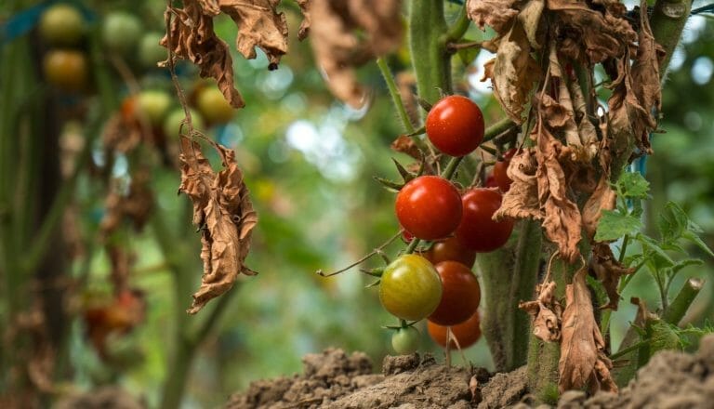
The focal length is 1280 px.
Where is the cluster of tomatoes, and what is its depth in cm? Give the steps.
Location: (448, 235)
Opposite edges: (413, 350), (467, 98)
Apparent size = sqrt((467 - 413)^2 + (350 - 98)^2) = 258 px
Physical size: about 13.6 cm
Distance = focal length * physical size / apparent size = 1280 * 13.6 / 258 = 67.5 cm
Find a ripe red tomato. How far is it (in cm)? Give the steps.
Location: (429, 207)
Opposite edges: (397, 195), (460, 219)
Apparent size = sqrt((460 - 397)^2 + (219 - 195)^2) = 67 px
Physical size: about 3.5 cm
Distance = focal length * physical size / apparent size = 1280 * 3.5 / 67 = 66.9 cm
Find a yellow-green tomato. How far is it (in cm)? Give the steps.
Location: (410, 287)
Opposite edges: (410, 254), (410, 320)
Apparent size = 320 - 254 = 66 px
Physical size: about 3.4 cm
Distance = focal length * physical size / apparent size = 1280 * 3.4 / 66 = 65.9 cm
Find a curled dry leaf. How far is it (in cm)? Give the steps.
Location: (218, 218)
Opposite edges: (216, 144), (223, 293)
Apparent size = sqrt((223 - 216)^2 + (293 - 144)^2) = 149 px
Physical size: about 7.8 cm
Distance = focal length * physical size / apparent size = 1280 * 7.8 / 149 = 67.0 cm
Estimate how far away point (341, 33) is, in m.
0.554
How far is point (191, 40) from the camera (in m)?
0.671
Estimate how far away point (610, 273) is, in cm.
65.0
